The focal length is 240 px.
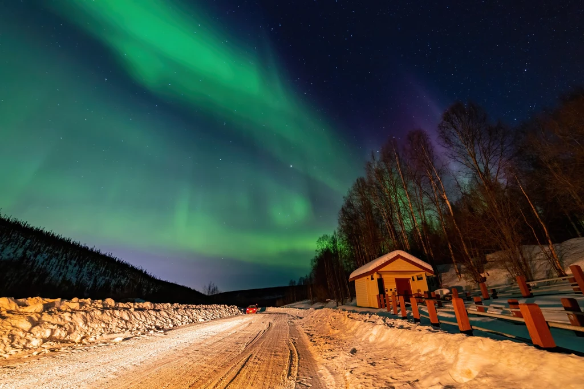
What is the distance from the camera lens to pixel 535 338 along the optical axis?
141 inches

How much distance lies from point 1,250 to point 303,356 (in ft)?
119

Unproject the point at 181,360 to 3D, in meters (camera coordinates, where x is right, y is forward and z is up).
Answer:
(-3.05, 6.50, -4.58)

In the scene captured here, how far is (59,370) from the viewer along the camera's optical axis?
554 centimetres

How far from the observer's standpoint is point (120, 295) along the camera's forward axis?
112ft

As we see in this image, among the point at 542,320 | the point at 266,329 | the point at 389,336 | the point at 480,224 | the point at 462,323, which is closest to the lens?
the point at 542,320

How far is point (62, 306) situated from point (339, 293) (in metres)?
38.7

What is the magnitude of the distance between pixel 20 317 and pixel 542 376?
13976 millimetres

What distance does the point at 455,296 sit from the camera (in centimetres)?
623

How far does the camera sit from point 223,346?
8.57 meters

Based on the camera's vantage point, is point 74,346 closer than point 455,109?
Yes

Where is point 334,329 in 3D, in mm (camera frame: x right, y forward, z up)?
(2008, 11109, -6373)

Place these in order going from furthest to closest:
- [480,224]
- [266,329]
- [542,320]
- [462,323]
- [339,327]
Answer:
1. [480,224]
2. [266,329]
3. [339,327]
4. [462,323]
5. [542,320]

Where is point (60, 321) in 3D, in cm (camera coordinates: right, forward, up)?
(-890, 902, -489)

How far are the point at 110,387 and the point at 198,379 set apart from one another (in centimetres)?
158

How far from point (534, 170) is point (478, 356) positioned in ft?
95.9

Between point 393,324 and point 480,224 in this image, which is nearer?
point 393,324

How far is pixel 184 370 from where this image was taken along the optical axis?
5.55 meters

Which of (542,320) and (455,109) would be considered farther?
(455,109)

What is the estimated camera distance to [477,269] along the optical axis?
2128 cm

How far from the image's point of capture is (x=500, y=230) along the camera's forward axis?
18.6 m

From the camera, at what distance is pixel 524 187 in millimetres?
20781

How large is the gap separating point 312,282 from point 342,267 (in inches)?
1228
